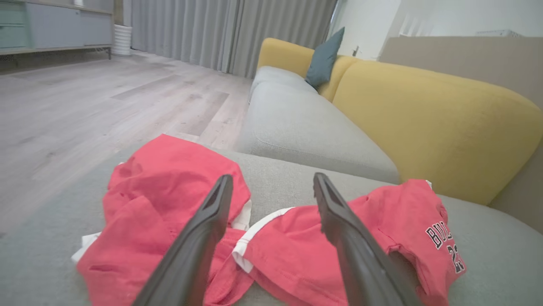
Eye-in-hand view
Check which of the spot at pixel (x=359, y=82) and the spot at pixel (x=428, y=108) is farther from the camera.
the spot at pixel (x=359, y=82)
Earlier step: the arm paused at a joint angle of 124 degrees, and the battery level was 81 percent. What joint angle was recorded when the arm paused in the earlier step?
The recorded joint angle was 124 degrees.
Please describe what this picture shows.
The picture shows two dark gripper fingers in front of crumpled red fabric with white trim on a grey sofa with yellow back cushions, with a light wooden floor, grey curtains and a cabinet in the background.
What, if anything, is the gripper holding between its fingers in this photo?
The gripper's two fingers are apart, and nothing appears to be held between them.
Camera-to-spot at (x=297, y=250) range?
24 centimetres
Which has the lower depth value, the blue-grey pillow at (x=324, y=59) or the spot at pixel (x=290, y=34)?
the blue-grey pillow at (x=324, y=59)
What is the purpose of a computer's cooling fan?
A cooling fan moves air through the computer to carry heat away from its components.
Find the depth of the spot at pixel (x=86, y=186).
28 centimetres
